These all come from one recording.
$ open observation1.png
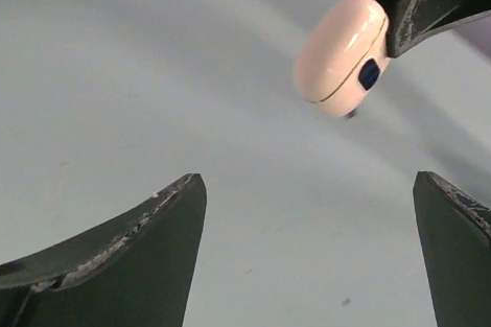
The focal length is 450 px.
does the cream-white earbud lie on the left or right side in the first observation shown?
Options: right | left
right
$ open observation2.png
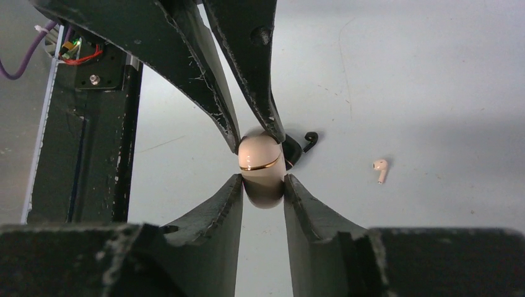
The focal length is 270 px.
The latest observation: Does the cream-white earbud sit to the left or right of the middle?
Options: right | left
right
